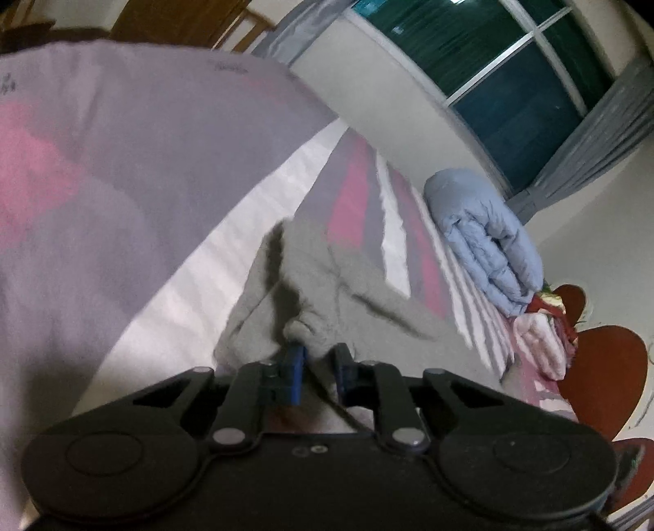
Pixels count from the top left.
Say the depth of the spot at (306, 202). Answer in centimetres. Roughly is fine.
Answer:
36 centimetres
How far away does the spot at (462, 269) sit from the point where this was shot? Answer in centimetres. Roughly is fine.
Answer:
88 centimetres
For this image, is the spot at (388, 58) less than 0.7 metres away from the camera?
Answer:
no
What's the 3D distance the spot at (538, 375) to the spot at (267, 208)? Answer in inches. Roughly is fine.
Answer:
52 inches
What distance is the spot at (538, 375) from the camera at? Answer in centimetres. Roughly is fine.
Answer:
102 centimetres
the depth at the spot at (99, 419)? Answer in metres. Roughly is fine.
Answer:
0.05 metres
